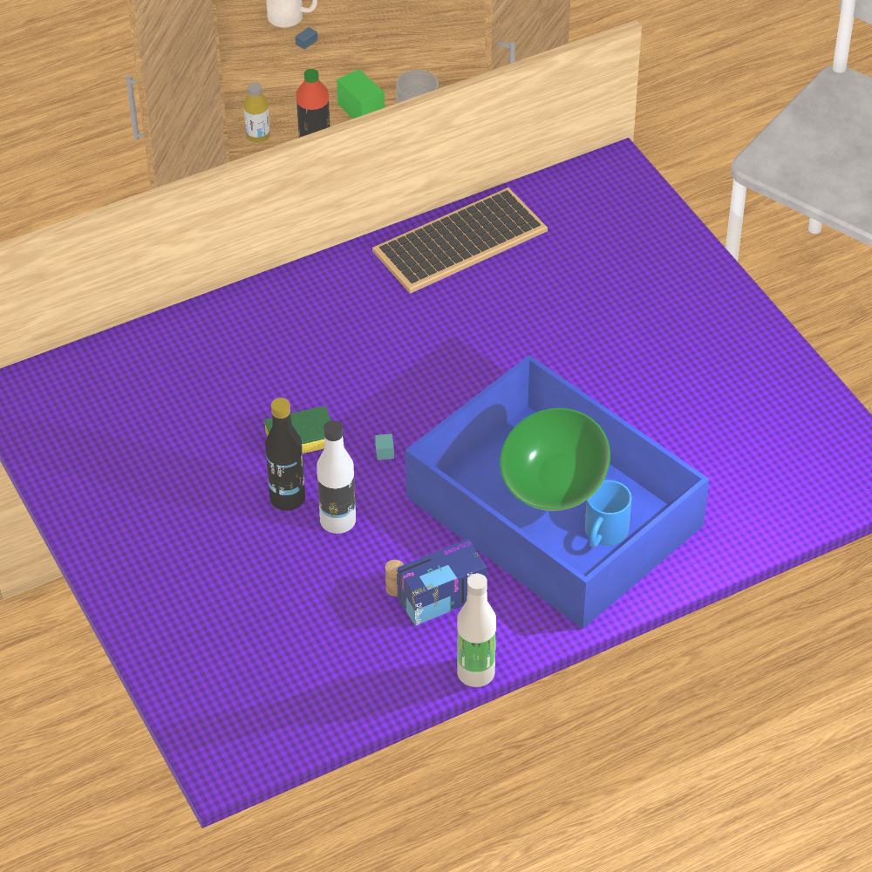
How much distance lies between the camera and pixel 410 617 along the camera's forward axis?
13.054 ft

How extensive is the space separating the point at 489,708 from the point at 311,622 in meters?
0.73

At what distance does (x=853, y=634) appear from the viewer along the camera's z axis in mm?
4722

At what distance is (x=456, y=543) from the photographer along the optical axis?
13.062 feet

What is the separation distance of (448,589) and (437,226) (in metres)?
0.89

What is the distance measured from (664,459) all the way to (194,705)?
34.22 inches

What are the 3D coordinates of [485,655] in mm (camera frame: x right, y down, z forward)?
(77, 341, 3832)

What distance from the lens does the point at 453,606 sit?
3.98 metres

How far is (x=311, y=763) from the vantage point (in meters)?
3.79

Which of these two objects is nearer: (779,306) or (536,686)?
(536,686)

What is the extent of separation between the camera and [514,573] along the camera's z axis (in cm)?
402.5

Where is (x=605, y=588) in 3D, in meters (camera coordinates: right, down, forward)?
(0.271, 0.243, 3.943)

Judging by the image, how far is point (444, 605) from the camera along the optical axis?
396.9cm

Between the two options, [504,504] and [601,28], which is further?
[601,28]

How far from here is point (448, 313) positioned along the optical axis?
4437 mm

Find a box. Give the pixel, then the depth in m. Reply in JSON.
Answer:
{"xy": [438, 581], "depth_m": 3.930}

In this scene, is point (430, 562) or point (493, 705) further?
point (493, 705)

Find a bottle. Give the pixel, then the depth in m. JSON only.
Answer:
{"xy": [336, 482], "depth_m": 4.001}

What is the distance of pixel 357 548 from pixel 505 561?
0.814 ft
